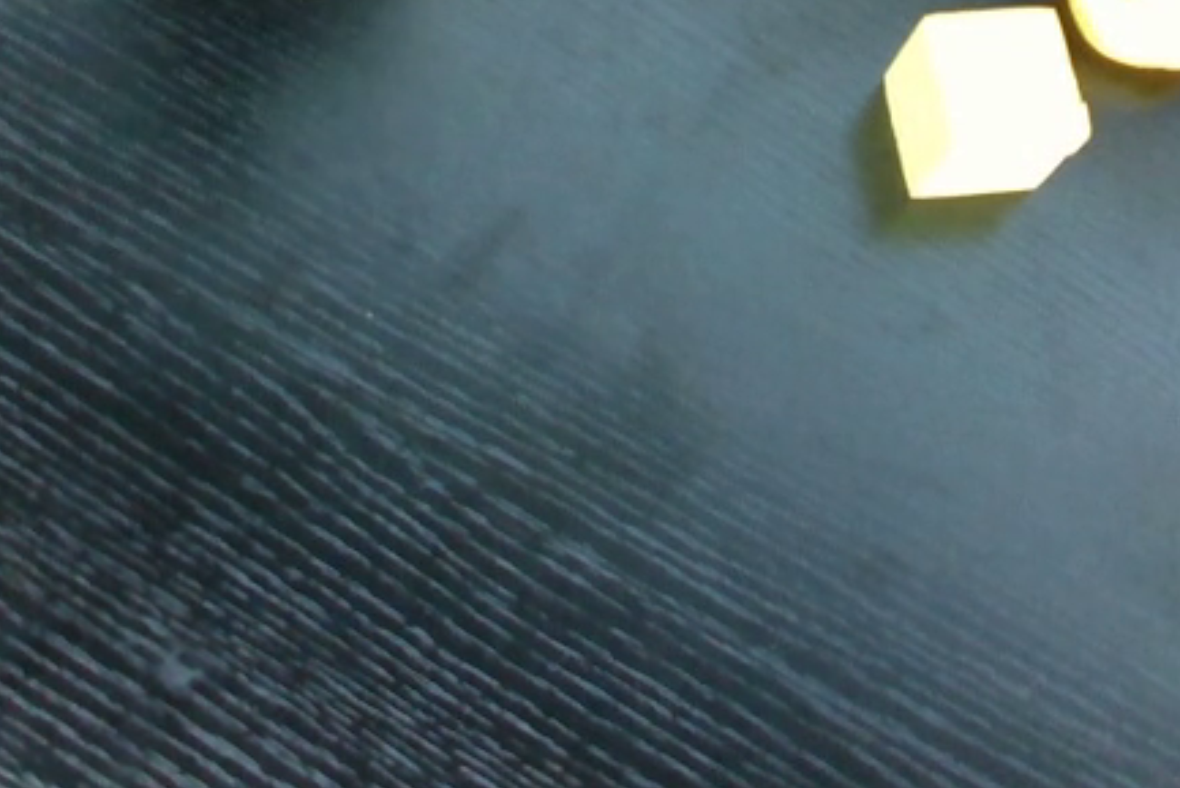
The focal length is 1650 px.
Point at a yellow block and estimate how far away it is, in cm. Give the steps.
Pixel: (987, 107)
Edge pixels: (890, 113), (1077, 90)
Apparent size = sqrt((1077 - 890)^2 + (113 - 90)^2) = 188 px
Real size: about 4.9 cm
Depth = focal length * real size / apparent size = 1650 * 4.9 / 188 = 43.0 cm
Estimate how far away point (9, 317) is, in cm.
37.1
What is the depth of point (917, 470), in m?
0.405
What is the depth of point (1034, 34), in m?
0.413
